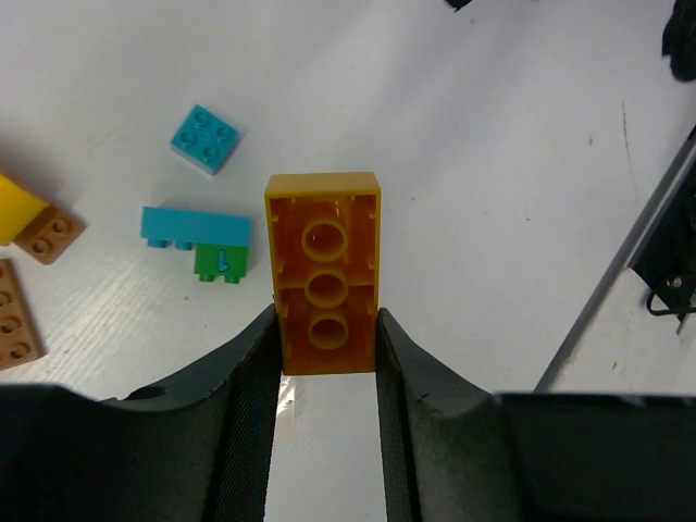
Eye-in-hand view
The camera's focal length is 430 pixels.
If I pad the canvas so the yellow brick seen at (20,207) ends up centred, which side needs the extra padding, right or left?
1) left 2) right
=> 1
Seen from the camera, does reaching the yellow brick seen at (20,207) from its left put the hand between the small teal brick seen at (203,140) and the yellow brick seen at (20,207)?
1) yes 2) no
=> 2
